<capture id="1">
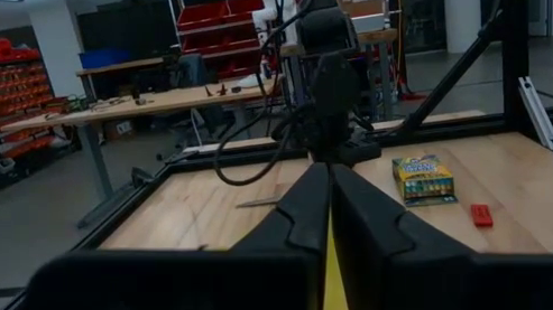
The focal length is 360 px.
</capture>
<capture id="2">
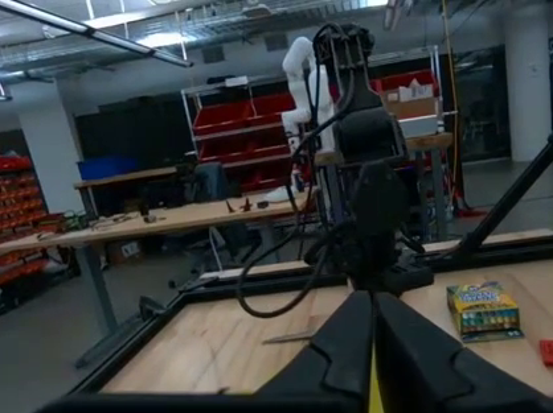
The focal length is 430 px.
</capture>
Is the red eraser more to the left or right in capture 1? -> Right.
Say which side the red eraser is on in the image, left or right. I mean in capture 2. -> Right.
